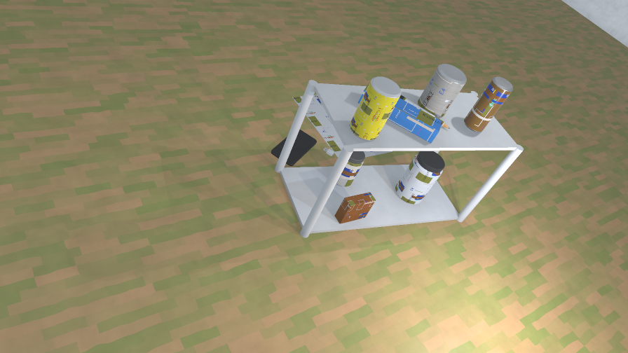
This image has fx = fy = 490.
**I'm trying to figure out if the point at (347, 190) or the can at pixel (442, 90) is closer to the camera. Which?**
can at pixel (442, 90)

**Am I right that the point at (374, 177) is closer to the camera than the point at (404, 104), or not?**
No.

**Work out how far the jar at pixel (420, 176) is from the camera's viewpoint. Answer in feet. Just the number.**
4.2

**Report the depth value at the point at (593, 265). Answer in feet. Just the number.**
4.8

